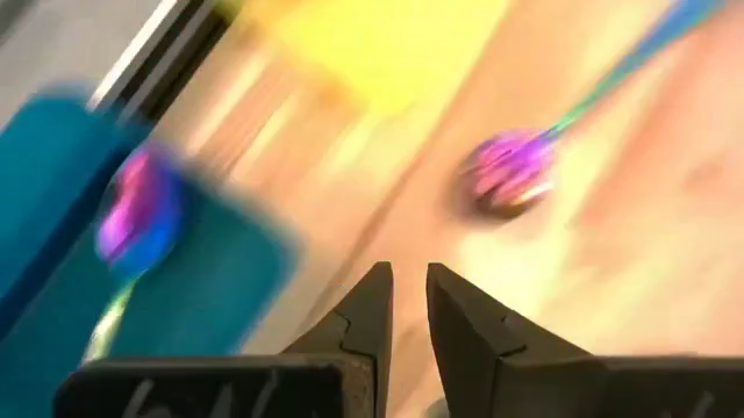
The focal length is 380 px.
The left/right displacement of the blue bin at (70,174) relative to the tool tip is 159 millimetres to the left.
Measured along the approach axis, the fingertips are short of the blue bin at (70,174) by 80 millimetres.
In the end effector frame, the vertical misalignment between the approach axis and the blue bin at (70,174) is 11 millimetres up.
